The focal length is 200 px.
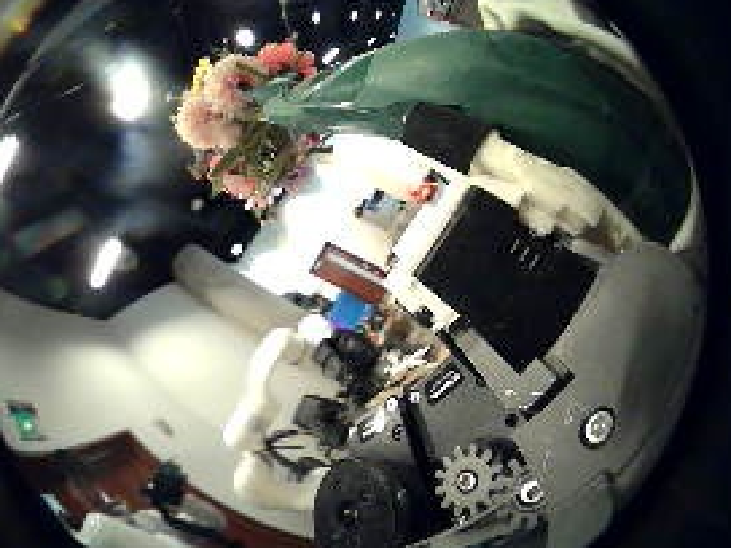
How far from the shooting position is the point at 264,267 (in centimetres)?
413.7

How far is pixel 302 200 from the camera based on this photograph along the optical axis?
4968 mm

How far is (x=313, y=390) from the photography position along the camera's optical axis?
2397 millimetres

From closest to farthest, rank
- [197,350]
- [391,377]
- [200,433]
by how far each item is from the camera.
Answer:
[391,377] → [200,433] → [197,350]

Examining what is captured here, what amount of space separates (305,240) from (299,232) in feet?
0.864

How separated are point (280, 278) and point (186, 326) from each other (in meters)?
2.330

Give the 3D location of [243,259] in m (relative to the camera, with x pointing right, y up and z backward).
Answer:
(-2.744, 0.329, -4.062)

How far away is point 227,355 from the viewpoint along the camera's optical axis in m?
2.019

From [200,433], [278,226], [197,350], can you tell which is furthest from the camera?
[278,226]

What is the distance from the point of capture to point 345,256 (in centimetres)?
464.2

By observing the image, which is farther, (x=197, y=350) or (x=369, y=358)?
(x=197, y=350)

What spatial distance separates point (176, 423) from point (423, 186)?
4.418 meters

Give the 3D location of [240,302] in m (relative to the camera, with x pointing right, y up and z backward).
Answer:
(-1.647, -0.389, -2.373)

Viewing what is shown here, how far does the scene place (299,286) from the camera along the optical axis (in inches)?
165.71

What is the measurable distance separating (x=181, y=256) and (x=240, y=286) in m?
1.156

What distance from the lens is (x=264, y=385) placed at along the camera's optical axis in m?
0.376

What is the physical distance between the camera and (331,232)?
4.830 m

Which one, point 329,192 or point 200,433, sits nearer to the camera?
point 200,433

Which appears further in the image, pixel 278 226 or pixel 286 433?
pixel 278 226

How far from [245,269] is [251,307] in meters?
2.029

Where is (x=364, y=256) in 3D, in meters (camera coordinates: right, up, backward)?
(-0.024, 0.413, -4.821)

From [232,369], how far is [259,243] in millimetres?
3163

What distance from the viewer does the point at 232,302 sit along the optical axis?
2.353 metres
